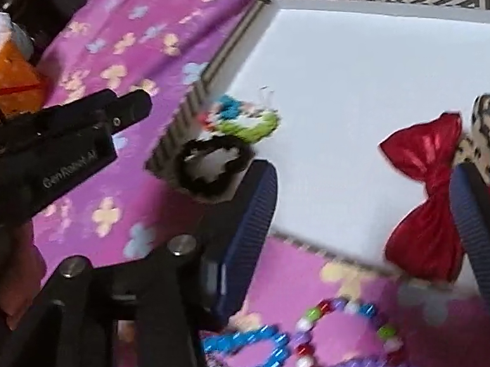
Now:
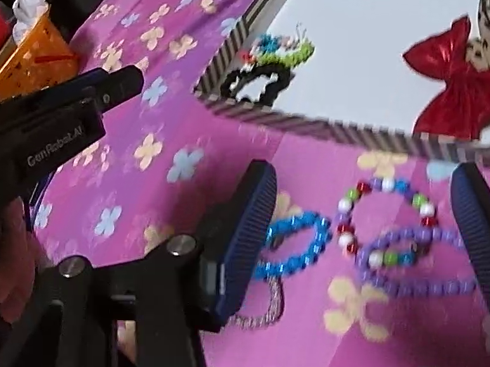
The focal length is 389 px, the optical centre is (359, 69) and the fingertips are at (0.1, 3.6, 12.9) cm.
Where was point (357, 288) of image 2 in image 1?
out of view
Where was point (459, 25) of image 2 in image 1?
[448, 121]
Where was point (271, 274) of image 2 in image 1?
out of view
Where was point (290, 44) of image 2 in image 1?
[253, 112]
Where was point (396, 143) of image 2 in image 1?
[363, 263]
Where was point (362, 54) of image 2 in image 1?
[334, 131]
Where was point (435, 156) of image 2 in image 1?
[408, 280]
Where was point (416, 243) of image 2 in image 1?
out of view
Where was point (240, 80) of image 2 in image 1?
[197, 151]
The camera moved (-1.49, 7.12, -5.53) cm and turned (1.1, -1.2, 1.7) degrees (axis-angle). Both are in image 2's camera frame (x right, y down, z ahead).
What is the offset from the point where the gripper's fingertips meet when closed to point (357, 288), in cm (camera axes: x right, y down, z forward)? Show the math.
In image 1: out of view, so can't triangulate
Depth by eye ≈ 21.9 cm
Right of the camera ≈ -0.1 cm
Down from the camera ≈ 13.9 cm
From the fingertips = (right, down, depth) - fingertips = (-0.1, 13.9, 21.9) - (0.1, 3.6, 12.9) = (-0.2, 10.3, 9.0) cm
Between the fingers? no
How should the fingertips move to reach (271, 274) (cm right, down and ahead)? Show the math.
In image 1: out of view, so can't triangulate
Depth by eye ≈ 23.6 cm
Right of the camera ≈ -6.1 cm
Down from the camera ≈ 14.2 cm
From the fingertips = (right, down, depth) - fingertips = (-6.1, 14.2, 23.6) - (0.1, 3.6, 12.9) = (-6.2, 10.6, 10.7) cm
Between the fingers? no
